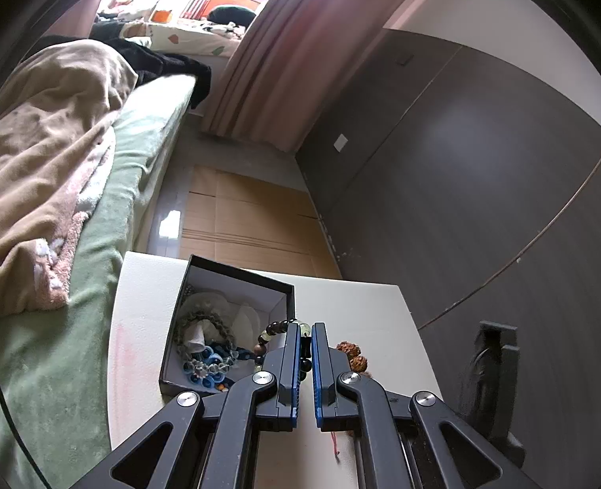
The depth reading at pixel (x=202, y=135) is 53 inches.
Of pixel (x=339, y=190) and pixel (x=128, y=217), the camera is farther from pixel (x=339, y=190).
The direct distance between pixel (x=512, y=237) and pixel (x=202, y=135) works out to 64 inches.
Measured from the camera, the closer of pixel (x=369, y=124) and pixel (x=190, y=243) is pixel (x=190, y=243).
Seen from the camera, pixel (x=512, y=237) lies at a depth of 19 inches.
